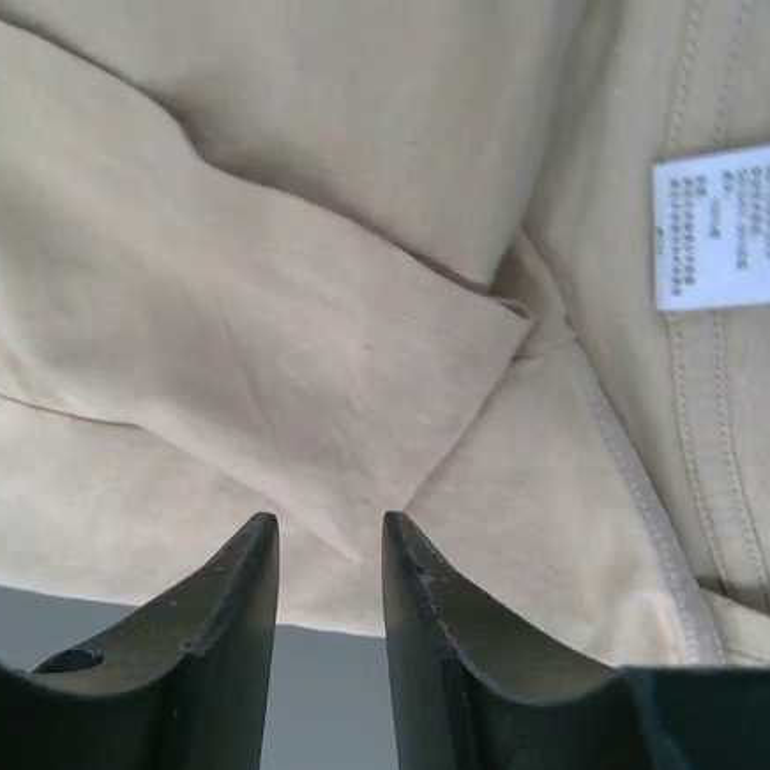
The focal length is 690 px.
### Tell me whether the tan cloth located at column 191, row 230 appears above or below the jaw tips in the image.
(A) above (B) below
A

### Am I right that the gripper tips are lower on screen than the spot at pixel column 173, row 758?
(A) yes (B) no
B

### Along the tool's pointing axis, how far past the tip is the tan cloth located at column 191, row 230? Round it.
3 inches

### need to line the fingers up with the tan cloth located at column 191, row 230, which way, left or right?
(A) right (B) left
B

